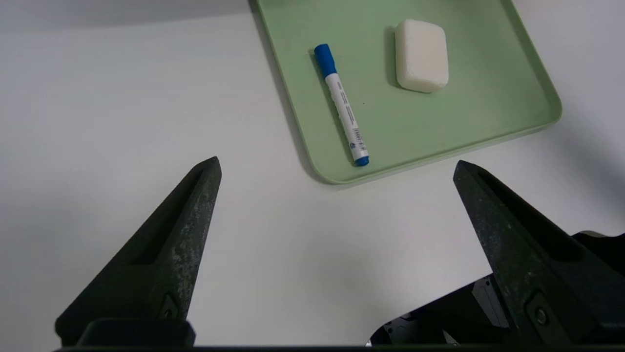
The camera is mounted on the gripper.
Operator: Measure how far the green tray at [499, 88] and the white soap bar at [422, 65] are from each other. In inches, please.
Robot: 5.5
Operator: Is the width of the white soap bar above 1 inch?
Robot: Yep
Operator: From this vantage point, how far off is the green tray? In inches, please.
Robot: 16.7
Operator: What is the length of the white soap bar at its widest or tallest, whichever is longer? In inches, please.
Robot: 3.5
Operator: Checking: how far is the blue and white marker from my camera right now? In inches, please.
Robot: 13.8
